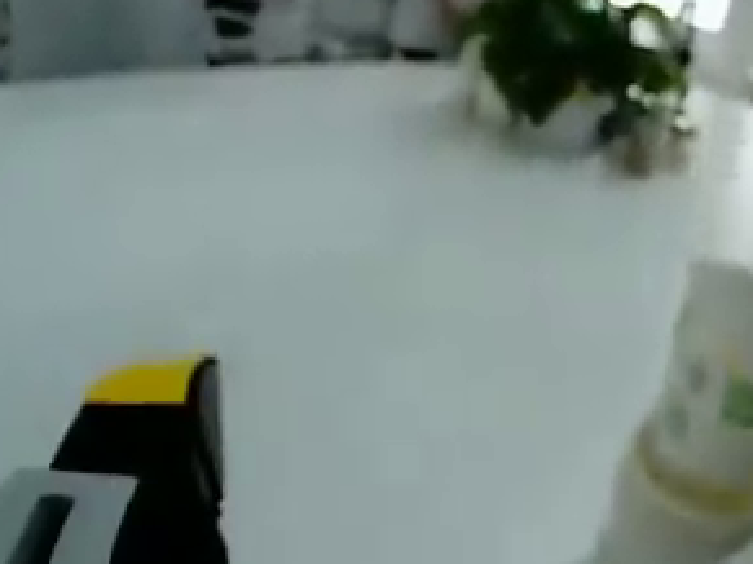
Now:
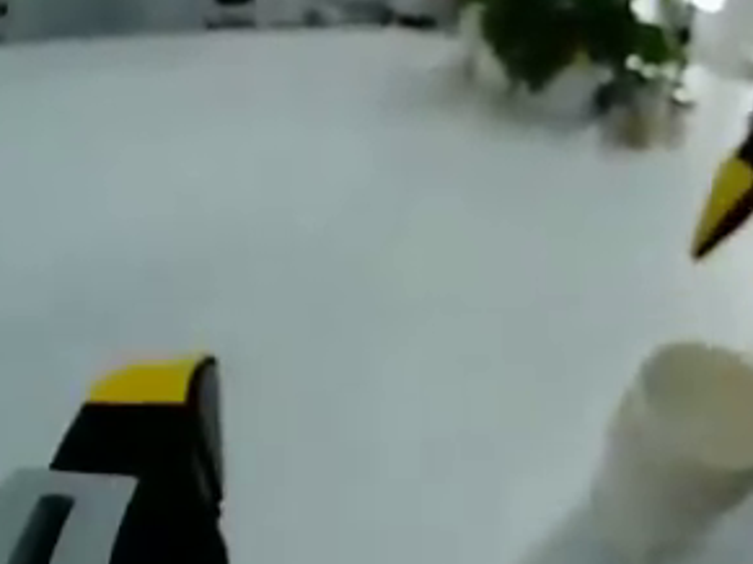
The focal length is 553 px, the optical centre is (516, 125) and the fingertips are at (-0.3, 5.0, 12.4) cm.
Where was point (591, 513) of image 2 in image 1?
[596, 557]
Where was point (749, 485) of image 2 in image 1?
out of view
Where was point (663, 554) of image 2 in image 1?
out of view
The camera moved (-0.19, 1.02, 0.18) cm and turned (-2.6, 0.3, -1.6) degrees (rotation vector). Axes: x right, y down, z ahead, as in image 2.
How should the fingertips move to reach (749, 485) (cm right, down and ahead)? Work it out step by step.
Same point in image 1: out of view, so can't triangulate
Depth by eye ≈ 17.3 cm
Right of the camera ≈ 9.3 cm
Down from the camera ≈ 14.4 cm
From the fingertips = (right, down, depth) − fingertips = (9.3, 14.4, 17.3) − (-0.3, 5.0, 12.4) = (9.6, 9.4, 4.9) cm
Between the fingers? no
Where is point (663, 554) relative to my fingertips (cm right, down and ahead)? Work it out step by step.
Same point in image 1: out of view, so can't triangulate
Depth by eye ≈ 21.6 cm
Right of the camera ≈ 7.7 cm
Down from the camera ≈ 22.4 cm
From the fingertips = (right, down, depth) − fingertips = (7.7, 22.4, 21.6) − (-0.3, 5.0, 12.4) = (8.0, 17.4, 9.2) cm
Between the fingers? no
